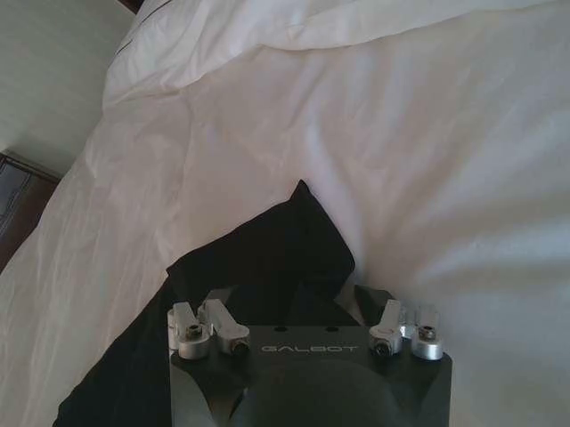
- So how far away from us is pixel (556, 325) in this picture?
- 13.1 centimeters
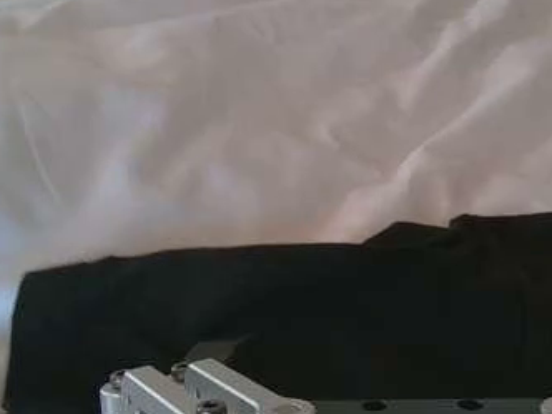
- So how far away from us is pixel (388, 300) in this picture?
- 24.2 centimeters
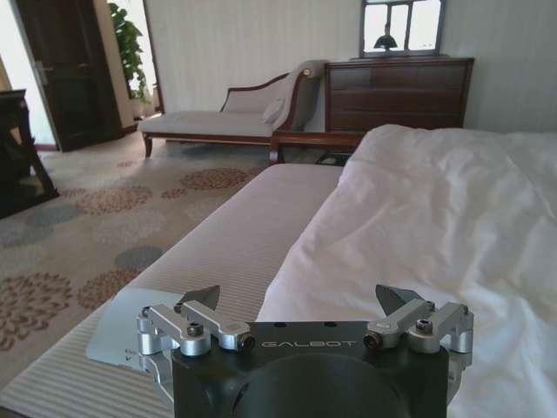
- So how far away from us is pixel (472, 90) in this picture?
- 306.1 centimeters
